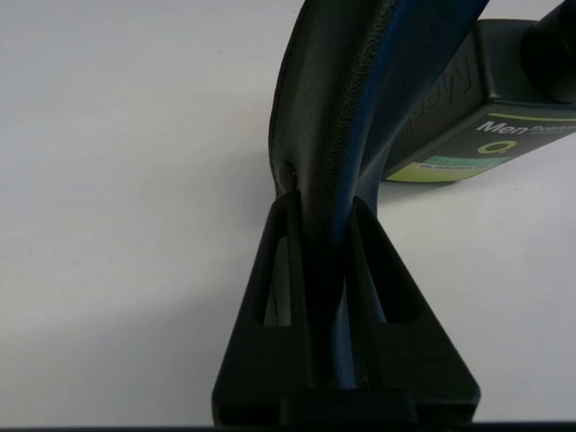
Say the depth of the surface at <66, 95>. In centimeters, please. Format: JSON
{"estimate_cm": 21.0}

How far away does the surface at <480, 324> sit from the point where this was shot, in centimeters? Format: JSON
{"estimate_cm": 22.5}

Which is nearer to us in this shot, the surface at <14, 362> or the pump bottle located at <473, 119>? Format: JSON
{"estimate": "pump bottle located at <473, 119>"}

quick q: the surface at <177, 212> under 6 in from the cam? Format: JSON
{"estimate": false}

